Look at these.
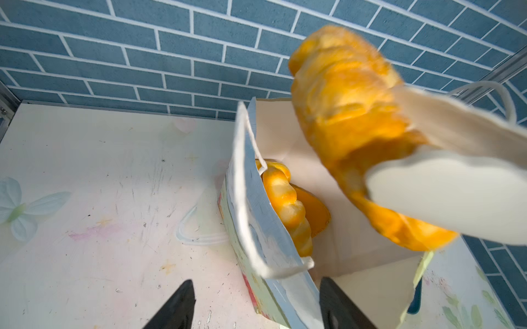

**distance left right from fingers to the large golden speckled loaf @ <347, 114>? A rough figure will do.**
3 cm right

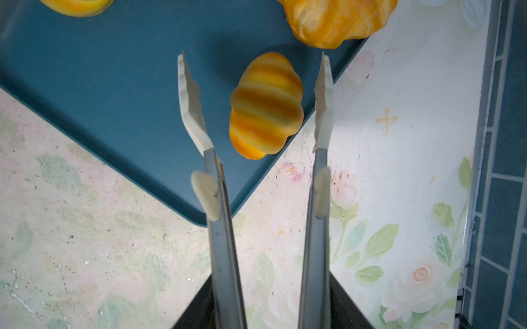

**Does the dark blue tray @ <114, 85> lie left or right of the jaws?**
Left

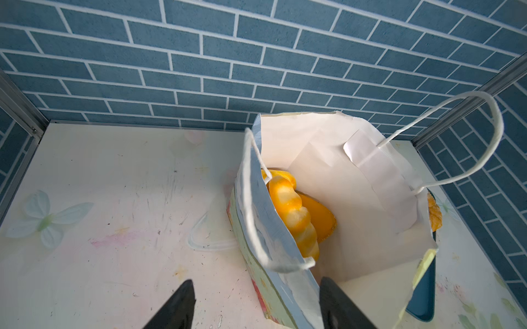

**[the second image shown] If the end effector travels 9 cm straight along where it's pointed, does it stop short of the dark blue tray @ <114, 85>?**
Yep

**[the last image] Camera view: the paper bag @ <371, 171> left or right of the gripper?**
Right

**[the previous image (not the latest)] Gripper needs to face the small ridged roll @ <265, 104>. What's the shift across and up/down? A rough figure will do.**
0 cm left, 7 cm up

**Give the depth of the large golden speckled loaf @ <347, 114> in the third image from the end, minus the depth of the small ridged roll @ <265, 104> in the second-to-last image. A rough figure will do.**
-8 cm

